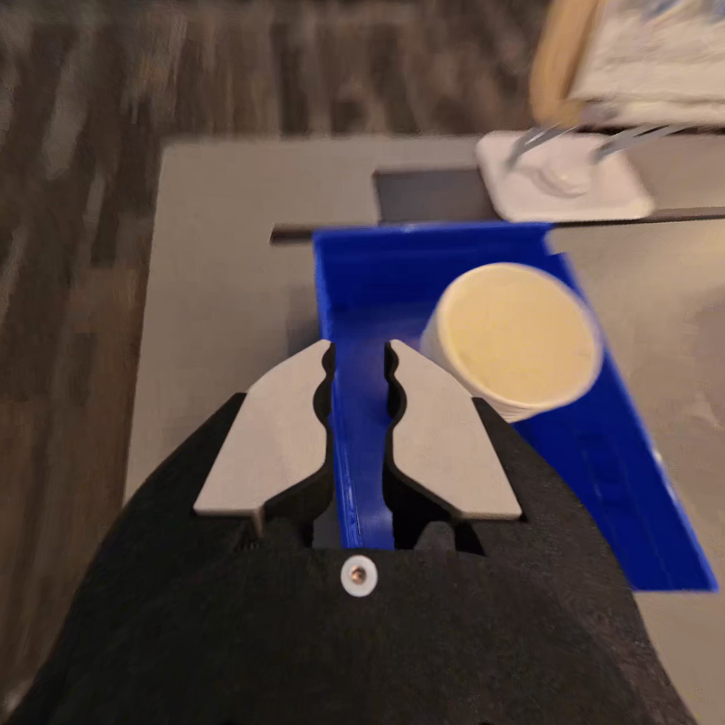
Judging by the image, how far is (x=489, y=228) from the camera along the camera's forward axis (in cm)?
26.2

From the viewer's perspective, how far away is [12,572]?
2.631ft

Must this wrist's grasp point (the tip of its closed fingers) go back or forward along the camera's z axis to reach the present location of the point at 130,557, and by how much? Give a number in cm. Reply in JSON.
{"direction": "back", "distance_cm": 9.0}

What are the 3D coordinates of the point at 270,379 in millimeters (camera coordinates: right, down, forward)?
(-30, 6, 101)

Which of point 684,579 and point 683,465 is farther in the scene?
point 683,465

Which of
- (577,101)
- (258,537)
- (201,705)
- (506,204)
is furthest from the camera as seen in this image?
(506,204)

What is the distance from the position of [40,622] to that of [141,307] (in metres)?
0.917

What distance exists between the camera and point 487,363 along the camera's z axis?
0.164m

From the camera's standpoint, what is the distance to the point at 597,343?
0.554 ft

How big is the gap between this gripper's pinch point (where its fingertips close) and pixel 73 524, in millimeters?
1166

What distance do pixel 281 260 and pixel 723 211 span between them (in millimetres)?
639

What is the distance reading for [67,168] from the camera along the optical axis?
1.308m

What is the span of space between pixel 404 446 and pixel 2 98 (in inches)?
99.07

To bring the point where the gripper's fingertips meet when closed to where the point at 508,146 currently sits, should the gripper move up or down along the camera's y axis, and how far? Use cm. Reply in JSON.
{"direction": "up", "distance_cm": 31.3}

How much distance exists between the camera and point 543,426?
28.7 centimetres

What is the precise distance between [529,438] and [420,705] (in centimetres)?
30.8

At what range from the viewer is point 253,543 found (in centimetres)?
6.4

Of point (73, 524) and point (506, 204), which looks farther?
point (73, 524)

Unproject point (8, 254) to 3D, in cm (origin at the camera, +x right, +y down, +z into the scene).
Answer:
(-132.5, -40.5, 113.9)

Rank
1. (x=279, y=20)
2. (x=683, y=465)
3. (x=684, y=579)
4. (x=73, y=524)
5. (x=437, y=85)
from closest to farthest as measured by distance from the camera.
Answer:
(x=684, y=579)
(x=683, y=465)
(x=73, y=524)
(x=437, y=85)
(x=279, y=20)

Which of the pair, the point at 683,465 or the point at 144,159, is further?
the point at 144,159

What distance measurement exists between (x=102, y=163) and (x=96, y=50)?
34.39 inches

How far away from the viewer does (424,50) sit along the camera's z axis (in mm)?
1822

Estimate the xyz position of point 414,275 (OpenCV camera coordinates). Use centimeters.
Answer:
(5.3, -8.8, 31.0)

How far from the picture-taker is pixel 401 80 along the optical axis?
5.590 feet

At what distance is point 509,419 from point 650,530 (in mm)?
135

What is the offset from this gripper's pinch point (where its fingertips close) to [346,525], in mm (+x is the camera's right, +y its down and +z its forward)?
(-9, 102, 32)
